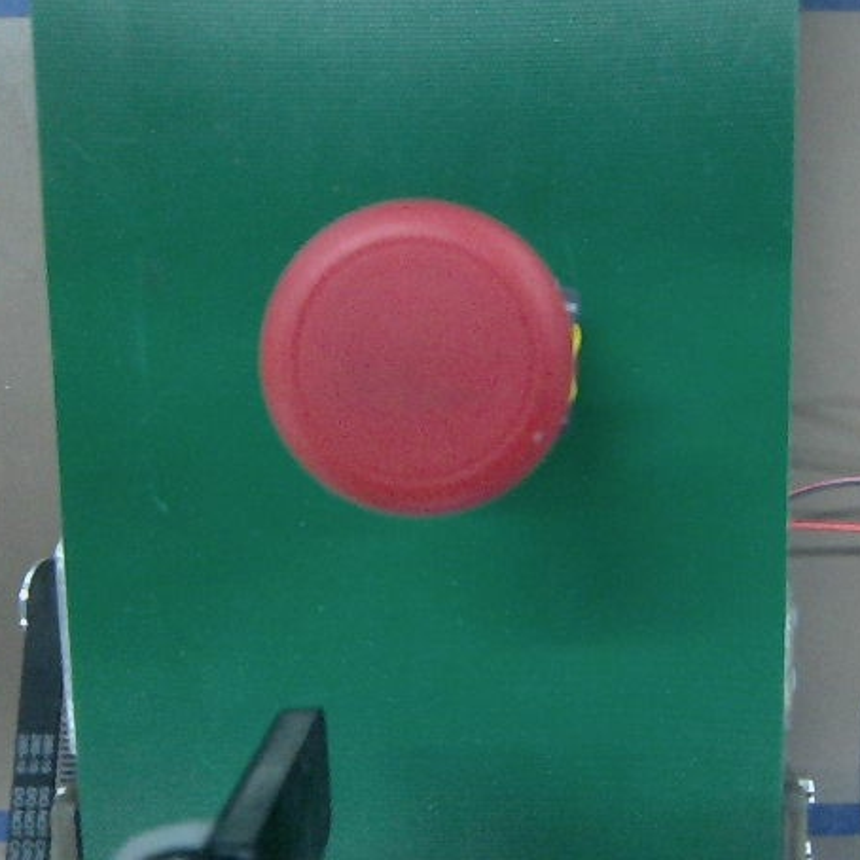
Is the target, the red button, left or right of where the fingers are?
I'd say left.

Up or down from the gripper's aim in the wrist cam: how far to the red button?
Just 6.6 cm up.

